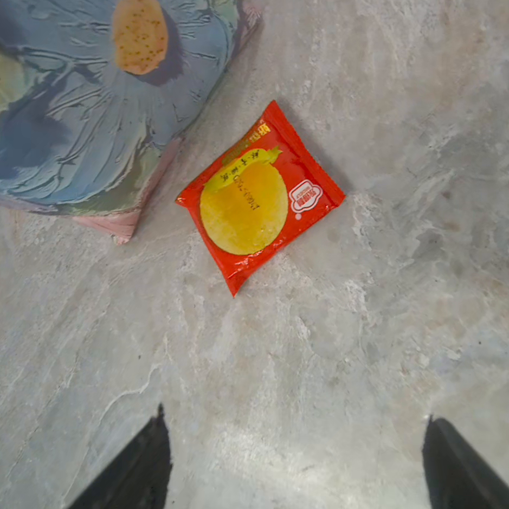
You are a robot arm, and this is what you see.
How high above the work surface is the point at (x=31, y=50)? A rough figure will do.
Its height is 14 centimetres.

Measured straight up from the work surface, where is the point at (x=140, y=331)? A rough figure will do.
It's 0 centimetres up.

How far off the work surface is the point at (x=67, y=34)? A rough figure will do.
Its height is 13 centimetres.

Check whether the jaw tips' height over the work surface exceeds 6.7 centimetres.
yes

